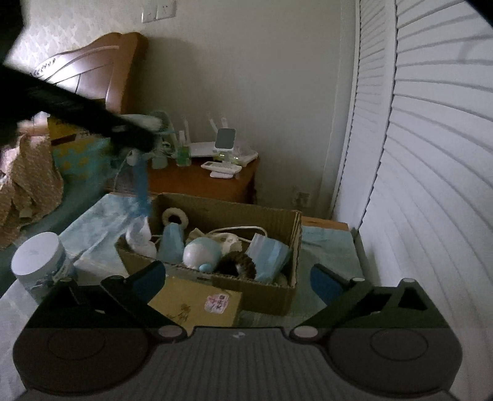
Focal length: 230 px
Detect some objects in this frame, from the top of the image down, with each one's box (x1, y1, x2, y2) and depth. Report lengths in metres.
1. yellow cardboard box: [47, 116, 86, 141], 0.613 m
2. small green bottle: [176, 130, 191, 167], 0.786 m
3. patterned cloth: [52, 135, 111, 182], 0.729 m
4. wooden nightstand: [106, 158, 259, 204], 0.710 m
5. white remote control: [201, 161, 242, 175], 0.729 m
6. open cardboard box: [115, 193, 301, 316], 0.360 m
7. tape roll: [162, 208, 189, 230], 0.362 m
8. blue face mask: [157, 223, 184, 264], 0.294 m
9. blue face mask: [245, 234, 290, 284], 0.280 m
10. dark brown fuzzy ring: [215, 251, 256, 279], 0.266 m
11. yellow cardboard box: [148, 276, 242, 335], 0.202 m

